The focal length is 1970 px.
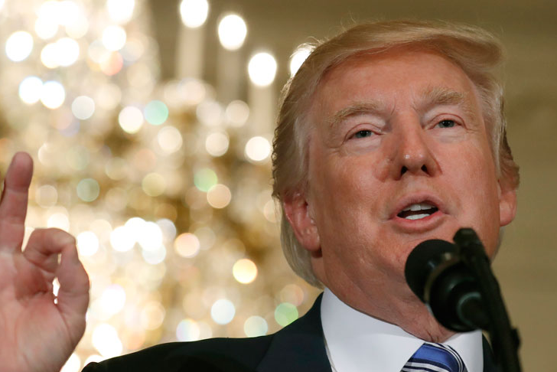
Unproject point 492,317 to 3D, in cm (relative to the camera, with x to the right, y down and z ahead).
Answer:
(22, 13, 203)

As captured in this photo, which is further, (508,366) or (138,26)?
(138,26)

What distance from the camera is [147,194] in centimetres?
511

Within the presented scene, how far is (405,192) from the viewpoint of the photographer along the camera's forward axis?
3338 mm

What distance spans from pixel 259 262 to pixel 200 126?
415 millimetres

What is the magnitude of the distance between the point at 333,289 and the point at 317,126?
1.23ft

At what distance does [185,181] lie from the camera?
17.4ft

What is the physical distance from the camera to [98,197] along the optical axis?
16.2 feet

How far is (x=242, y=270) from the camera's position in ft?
17.2

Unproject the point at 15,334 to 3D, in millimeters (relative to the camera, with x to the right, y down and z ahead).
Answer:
(-351, 199, 2628)

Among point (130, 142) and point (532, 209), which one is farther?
point (532, 209)

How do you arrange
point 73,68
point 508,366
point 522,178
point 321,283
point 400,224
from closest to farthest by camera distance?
point 508,366
point 400,224
point 321,283
point 73,68
point 522,178

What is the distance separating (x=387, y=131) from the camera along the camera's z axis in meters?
3.57

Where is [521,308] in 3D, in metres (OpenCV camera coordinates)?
(1.30, 0.66, 10.56)

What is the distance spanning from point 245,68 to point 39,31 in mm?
4567

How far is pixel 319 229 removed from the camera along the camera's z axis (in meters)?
3.74

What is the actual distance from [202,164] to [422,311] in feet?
6.53

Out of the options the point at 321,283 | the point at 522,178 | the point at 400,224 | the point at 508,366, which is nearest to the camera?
the point at 508,366

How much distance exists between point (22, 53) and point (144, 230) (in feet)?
1.78

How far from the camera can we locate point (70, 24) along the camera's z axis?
4871mm

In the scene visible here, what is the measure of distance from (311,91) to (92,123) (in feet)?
3.77

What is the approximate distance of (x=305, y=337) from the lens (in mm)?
3377
